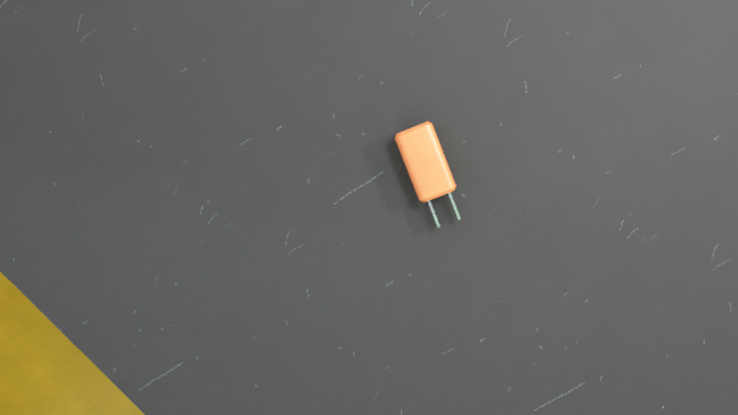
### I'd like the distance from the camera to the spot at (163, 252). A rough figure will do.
approximately 14 inches

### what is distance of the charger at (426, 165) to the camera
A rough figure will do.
approximately 13 inches

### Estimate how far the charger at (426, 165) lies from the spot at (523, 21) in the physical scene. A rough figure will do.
approximately 4 inches

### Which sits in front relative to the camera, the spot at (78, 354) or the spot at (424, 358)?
the spot at (424, 358)

